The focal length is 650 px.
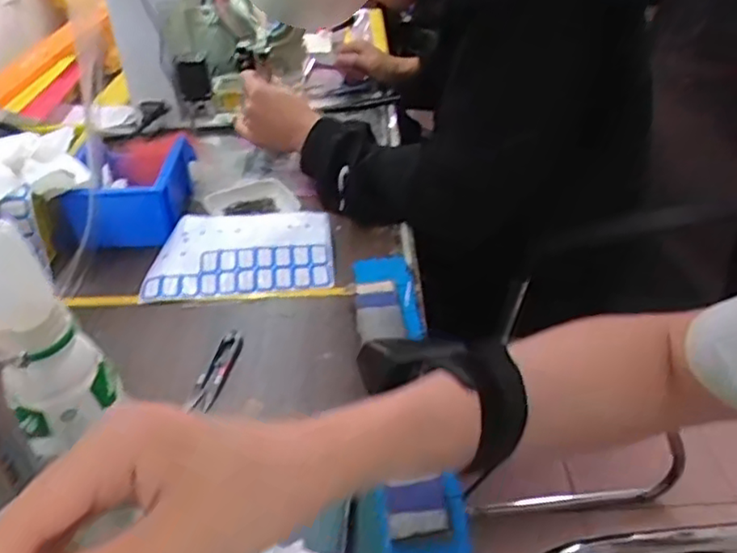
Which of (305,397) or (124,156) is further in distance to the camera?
(124,156)

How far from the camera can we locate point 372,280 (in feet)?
2.11

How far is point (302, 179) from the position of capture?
32.91 inches

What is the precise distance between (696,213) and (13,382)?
2.406 ft

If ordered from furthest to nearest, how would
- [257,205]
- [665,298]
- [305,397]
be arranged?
[665,298] → [257,205] → [305,397]

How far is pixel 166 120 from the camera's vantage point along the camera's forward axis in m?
0.92

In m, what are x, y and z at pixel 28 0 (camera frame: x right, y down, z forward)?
(-0.564, -0.458, 1.074)

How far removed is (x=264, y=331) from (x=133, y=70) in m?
0.47

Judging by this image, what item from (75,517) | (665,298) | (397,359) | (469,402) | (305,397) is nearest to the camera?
(75,517)

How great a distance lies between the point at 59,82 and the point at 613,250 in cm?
75.0

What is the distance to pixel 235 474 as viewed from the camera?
26.4cm

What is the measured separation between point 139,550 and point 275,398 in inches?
12.31

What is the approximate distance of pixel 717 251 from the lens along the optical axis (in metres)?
0.84

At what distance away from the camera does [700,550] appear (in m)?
0.47

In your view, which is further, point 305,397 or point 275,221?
point 275,221

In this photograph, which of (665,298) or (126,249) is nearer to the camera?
(126,249)

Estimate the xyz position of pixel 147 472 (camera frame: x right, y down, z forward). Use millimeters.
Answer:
(-84, 75, 247)

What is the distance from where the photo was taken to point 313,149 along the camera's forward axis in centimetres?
79.7

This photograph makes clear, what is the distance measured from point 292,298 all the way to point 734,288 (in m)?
0.64

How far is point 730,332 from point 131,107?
807mm

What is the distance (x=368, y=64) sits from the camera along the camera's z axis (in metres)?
1.01

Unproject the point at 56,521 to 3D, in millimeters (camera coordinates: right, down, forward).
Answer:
(-111, 87, 230)

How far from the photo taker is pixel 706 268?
33.92 inches
